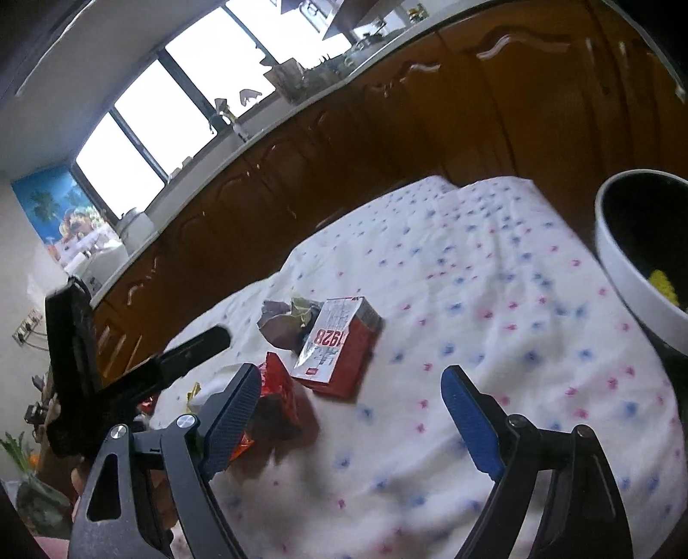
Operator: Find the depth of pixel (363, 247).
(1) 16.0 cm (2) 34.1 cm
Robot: 2
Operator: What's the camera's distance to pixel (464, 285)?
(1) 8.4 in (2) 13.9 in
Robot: 1
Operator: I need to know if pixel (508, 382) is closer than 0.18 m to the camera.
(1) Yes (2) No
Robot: 1
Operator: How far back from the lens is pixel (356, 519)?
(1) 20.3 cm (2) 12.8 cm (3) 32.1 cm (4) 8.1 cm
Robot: 2
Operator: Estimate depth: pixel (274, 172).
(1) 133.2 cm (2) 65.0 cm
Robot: 1
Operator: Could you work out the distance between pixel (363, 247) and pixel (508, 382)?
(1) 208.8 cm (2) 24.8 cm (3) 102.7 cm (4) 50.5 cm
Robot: 2
